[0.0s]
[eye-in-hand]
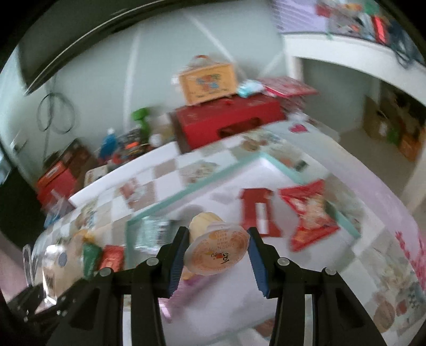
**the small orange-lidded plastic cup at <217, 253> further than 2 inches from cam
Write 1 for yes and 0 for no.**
1

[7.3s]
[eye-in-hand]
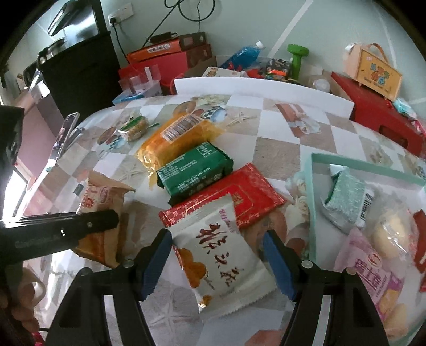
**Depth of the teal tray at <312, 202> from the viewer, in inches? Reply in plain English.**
Looking through the camera, the teal tray at <312, 202> is about 5.0 inches away.

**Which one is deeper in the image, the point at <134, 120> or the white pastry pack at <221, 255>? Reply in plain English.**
Comparing how far the white pastry pack at <221, 255> and the point at <134, 120> are from the camera, the farther is the point at <134, 120>.

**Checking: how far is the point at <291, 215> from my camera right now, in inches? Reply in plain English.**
The point at <291, 215> sits 5.9 inches from the camera.

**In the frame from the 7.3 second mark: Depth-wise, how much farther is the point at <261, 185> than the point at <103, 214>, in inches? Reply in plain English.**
The front-to-back separation from the point at <103, 214> back to the point at <261, 185> is 1.7 inches.

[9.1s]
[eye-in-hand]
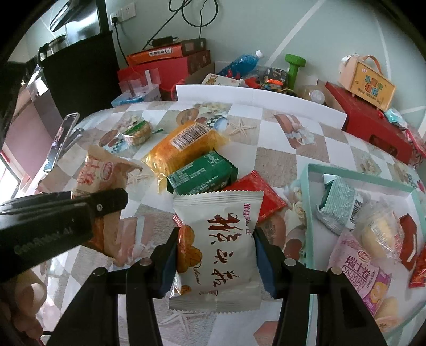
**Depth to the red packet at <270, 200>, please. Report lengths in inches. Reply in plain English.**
The estimated depth of the red packet at <270, 200> from the camera is 7.0 inches.

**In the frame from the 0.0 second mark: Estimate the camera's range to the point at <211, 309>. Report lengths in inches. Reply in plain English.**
The photo places the point at <211, 309> at a depth of 6.4 inches.

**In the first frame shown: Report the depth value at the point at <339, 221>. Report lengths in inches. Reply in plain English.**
The point at <339, 221> lies at roughly 6.8 inches from the camera.

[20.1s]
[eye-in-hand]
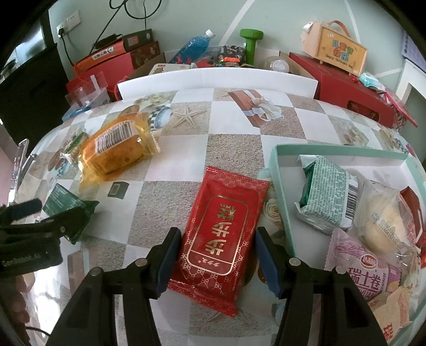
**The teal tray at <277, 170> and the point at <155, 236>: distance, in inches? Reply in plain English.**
As the crow flies, the teal tray at <277, 170> to the point at <155, 236> is 4.4 inches.

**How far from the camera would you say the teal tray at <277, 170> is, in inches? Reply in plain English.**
The range from the camera to the teal tray at <277, 170> is 4.8 inches.

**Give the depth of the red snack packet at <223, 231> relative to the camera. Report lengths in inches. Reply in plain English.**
The camera's distance to the red snack packet at <223, 231> comes out to 4.6 inches.

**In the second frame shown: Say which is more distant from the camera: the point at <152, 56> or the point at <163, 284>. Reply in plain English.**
Of the point at <152, 56> and the point at <163, 284>, the one farther from the camera is the point at <152, 56>.

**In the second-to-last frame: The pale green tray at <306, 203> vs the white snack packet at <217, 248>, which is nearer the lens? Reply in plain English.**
Between the pale green tray at <306, 203> and the white snack packet at <217, 248>, the one closer to the camera is the white snack packet.

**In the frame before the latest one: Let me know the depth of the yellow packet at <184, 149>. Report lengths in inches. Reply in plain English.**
The distance between the lens and the yellow packet at <184, 149> is 7.3 inches.

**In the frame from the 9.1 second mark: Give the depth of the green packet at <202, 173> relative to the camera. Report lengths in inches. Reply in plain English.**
The scene depth at the green packet at <202, 173> is 7.1 inches.

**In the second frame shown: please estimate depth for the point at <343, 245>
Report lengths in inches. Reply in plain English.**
The scene depth at the point at <343, 245> is 4.2 inches.

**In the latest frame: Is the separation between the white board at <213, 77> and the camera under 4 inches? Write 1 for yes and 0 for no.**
0

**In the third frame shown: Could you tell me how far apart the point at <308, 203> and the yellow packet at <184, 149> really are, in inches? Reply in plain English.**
A straight line from the point at <308, 203> to the yellow packet at <184, 149> would be 5.9 inches long.

